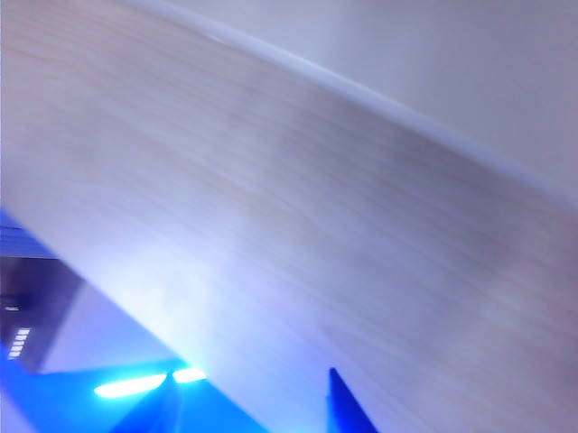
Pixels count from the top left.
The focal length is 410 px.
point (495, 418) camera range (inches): 6.3
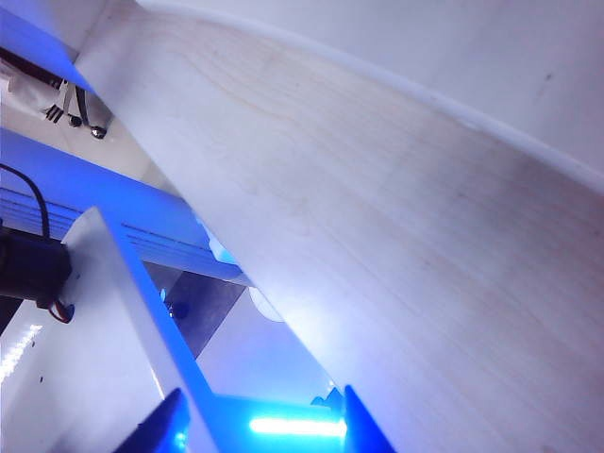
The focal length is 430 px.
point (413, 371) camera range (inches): 8.8
